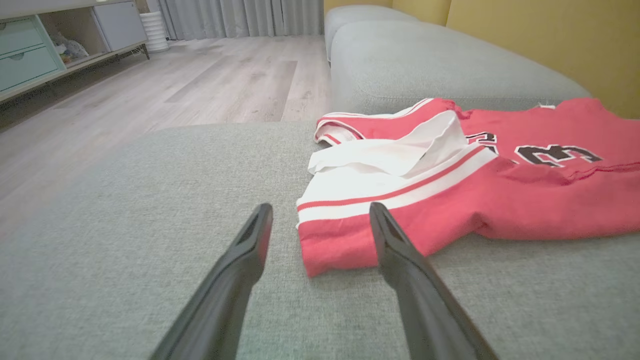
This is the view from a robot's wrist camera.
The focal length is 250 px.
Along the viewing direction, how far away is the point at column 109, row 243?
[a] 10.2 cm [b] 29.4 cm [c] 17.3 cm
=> [c]
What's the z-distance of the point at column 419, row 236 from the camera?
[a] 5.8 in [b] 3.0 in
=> [a]
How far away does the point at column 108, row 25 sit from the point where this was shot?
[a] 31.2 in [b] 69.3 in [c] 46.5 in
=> [b]
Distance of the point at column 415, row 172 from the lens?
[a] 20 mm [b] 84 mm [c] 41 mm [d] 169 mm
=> [d]
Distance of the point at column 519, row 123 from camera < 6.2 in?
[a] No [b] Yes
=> [a]
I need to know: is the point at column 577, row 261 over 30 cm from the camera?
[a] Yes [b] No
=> [b]
